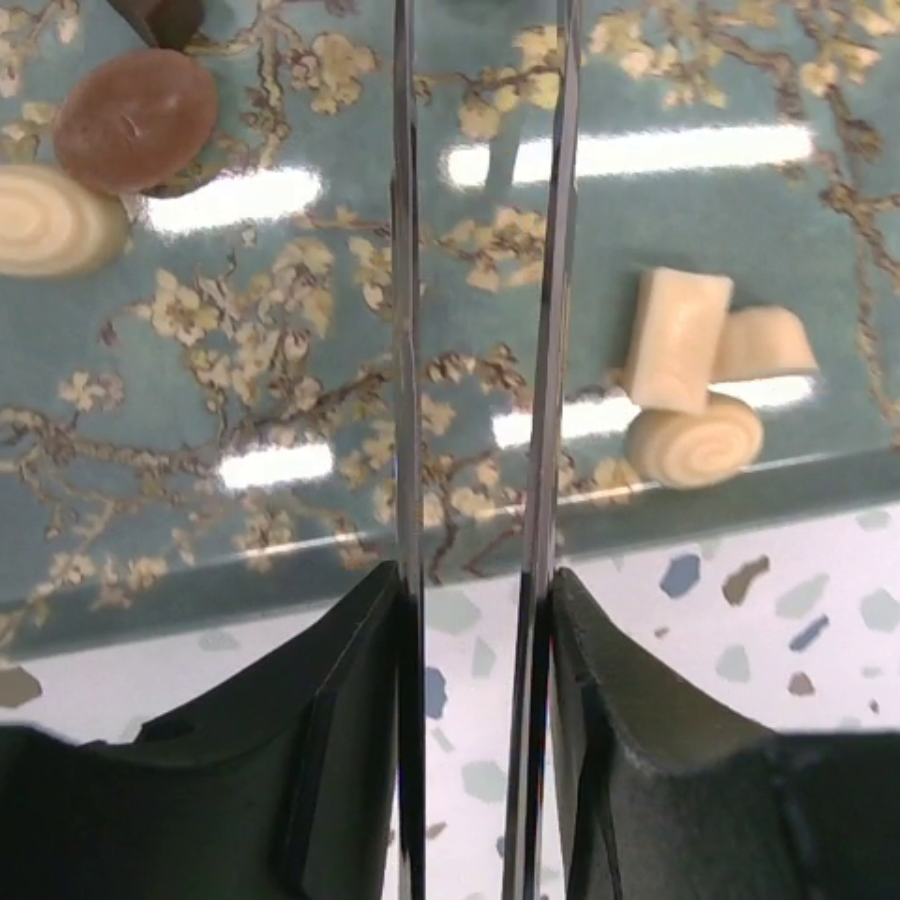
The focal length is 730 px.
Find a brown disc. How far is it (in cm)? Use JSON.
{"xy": [134, 117], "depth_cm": 15.3}
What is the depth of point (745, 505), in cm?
21.4
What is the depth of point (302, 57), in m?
0.172
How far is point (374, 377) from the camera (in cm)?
19.6
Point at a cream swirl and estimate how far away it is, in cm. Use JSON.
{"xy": [29, 216], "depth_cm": 16.1}
